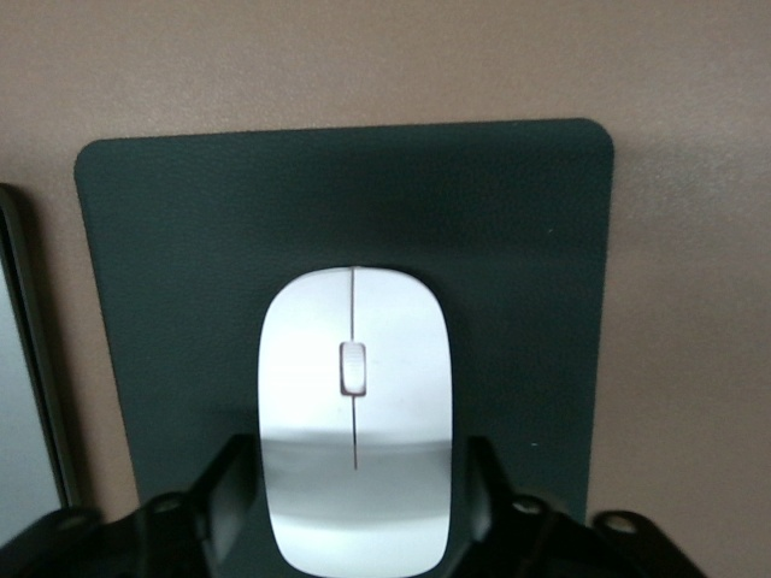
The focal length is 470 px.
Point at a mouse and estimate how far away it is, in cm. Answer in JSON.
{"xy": [354, 373], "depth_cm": 13.4}
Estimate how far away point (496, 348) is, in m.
0.153
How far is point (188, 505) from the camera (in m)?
0.112
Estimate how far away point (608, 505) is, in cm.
16.9
